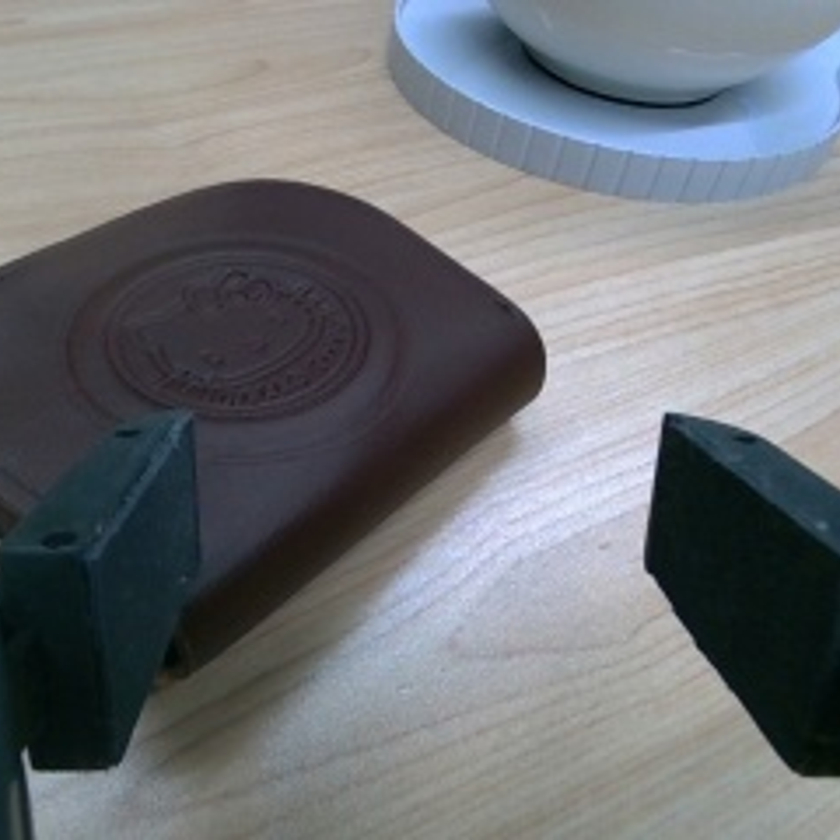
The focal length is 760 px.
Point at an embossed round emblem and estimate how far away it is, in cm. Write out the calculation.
Location: (236, 334)
Edge pixels: (106, 334), (365, 334)
Span in the image = 365 - 106 = 259 px
Physical span ≈ 4.8 cm
Distance = focal length * physical span / span in the image = 760 * 4.8 / 259 = 14.1 cm
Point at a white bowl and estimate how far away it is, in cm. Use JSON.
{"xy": [645, 50], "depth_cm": 22.4}
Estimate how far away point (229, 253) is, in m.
0.16
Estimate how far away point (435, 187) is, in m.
0.23
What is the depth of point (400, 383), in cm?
14.0
